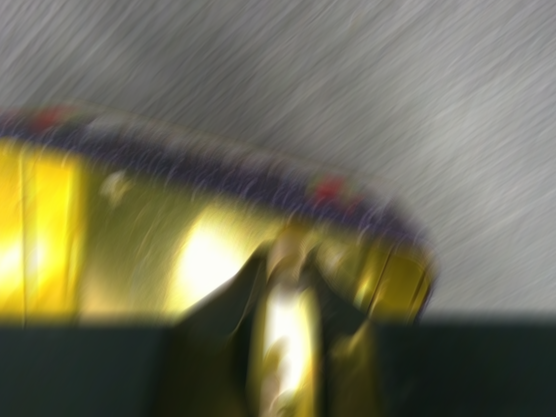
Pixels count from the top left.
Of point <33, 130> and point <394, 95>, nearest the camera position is point <33, 130>.
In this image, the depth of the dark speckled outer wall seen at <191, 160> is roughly 132 mm.
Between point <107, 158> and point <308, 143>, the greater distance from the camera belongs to point <308, 143>.
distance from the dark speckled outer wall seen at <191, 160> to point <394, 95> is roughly 83 mm
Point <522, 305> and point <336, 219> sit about 123 mm from each other.
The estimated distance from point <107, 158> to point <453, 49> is 130 mm.
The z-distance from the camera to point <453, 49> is 141 mm.
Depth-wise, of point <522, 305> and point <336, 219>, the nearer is point <336, 219>.
